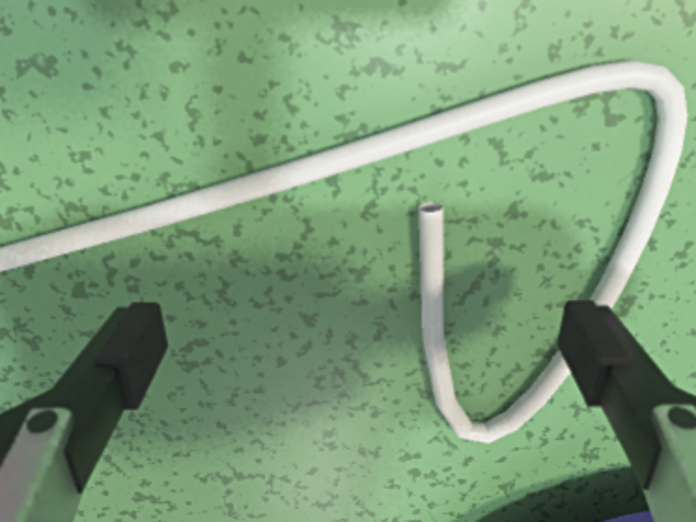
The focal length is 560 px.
camera to the spot at 497,161 distance pls
Measure in m. Roughly is fine.
Answer:
About 0.13m
Find the distance between the spot at 278,381 and the camera. Measure in m. Roughly is fine.
Answer:
About 0.17m
Would you say the spot at 30,394 or the spot at 8,185 is farther from the camera?
Answer:
The spot at 30,394
is the spot at 340,41 further away than 0.05m from cam
(yes/no)
Answer:
Yes
